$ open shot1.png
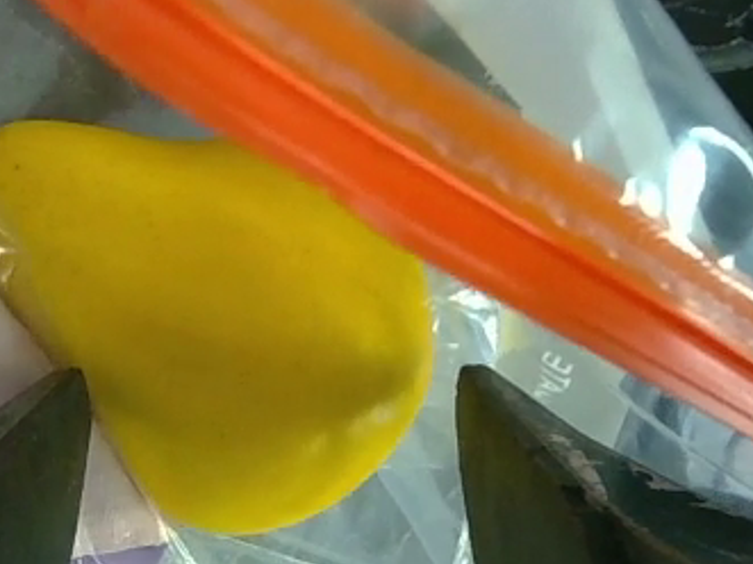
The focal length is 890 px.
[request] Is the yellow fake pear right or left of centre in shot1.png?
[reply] left
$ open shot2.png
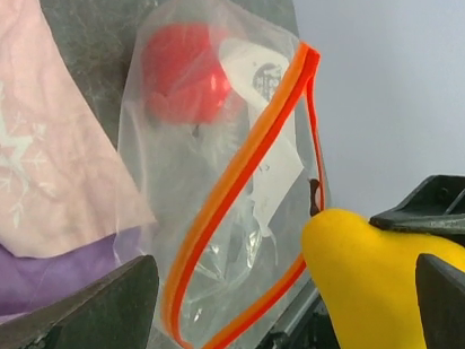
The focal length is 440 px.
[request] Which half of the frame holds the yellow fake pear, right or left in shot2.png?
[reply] right
